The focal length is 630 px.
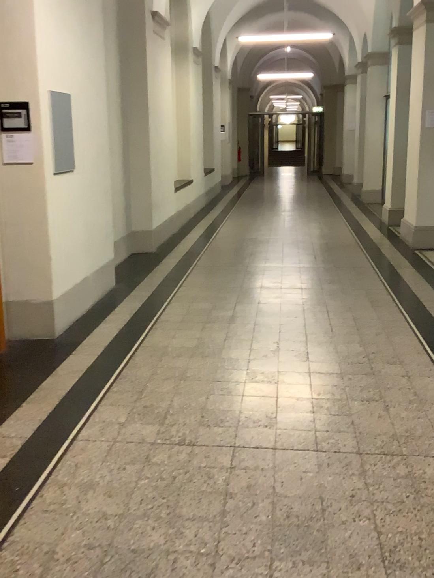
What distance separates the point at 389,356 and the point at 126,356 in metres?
1.78

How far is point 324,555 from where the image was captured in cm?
238

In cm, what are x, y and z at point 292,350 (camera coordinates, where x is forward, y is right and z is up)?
(442, 52, -43)

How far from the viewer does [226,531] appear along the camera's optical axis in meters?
2.51

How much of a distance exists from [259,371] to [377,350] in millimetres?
918

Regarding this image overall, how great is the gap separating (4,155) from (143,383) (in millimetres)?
1878

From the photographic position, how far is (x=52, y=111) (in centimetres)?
467

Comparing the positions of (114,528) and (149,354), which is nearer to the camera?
(114,528)

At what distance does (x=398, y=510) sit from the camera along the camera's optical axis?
2.62 meters

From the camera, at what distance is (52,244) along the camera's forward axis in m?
4.77

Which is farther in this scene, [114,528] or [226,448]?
[226,448]

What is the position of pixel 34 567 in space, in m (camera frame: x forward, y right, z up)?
(2.32, -0.65, -0.99)

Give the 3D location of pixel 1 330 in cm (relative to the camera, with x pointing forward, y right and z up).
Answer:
(447, -151, -29)

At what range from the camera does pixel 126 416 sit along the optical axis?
3484 mm

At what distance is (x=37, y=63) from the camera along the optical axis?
4.33m

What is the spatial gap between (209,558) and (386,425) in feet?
4.49

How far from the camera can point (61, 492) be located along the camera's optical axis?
278 cm

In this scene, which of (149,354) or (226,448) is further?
(149,354)

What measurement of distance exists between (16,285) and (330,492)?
284 centimetres

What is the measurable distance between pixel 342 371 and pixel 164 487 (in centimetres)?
165

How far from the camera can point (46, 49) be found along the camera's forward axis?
14.9 ft

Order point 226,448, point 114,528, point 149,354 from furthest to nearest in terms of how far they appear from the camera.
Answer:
1. point 149,354
2. point 226,448
3. point 114,528

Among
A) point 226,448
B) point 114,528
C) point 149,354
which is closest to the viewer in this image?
point 114,528
